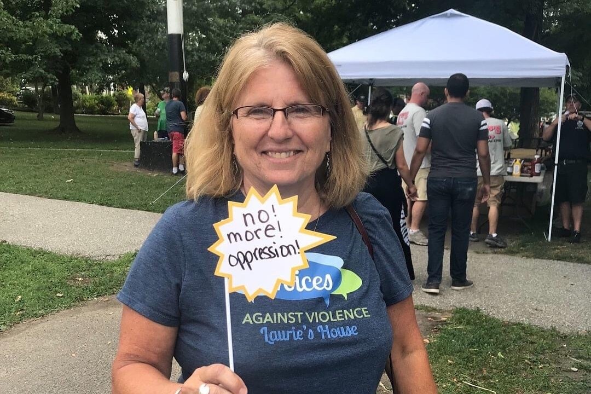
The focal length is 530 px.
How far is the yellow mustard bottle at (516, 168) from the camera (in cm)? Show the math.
Opposite edges: (517, 158), (516, 176)
Actual size ≈ 26.0 cm
Apparent size = √((517 - 516)² + (176 - 158)²) = 18 px
Distance = focal length × actual size / apparent size = 530 × 26.0 / 18 = 765.6 cm
